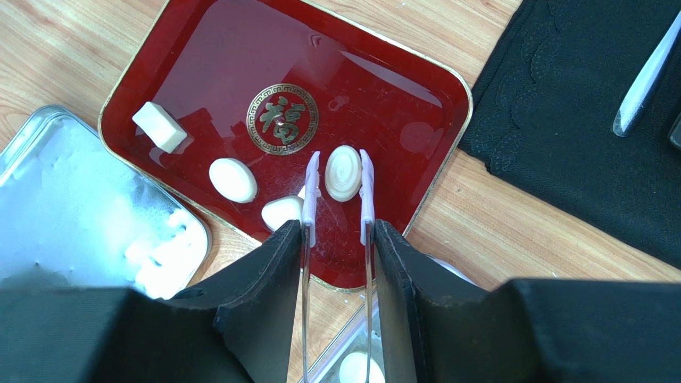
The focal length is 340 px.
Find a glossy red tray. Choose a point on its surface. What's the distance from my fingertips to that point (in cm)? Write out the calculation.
Where the fingertips would meet: at (334, 229), depth ~ 14.9 cm
Glossy red tray: at (235, 55), depth ~ 26.8 cm
Forward = object depth - fingertip depth = 26.8 - 14.9 = 11.9 cm
Right of the fingertips ~ -7.8 cm
Down from the fingertips ~ -12.3 cm
Distance = sqrt(forward**2 + right**2 + down**2) = sqrt(11.9**2 + (-7.8)**2 + (-12.3)**2) = 18.8 cm
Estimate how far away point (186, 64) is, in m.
0.27
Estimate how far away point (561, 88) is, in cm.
23.3
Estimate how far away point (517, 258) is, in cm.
23.2
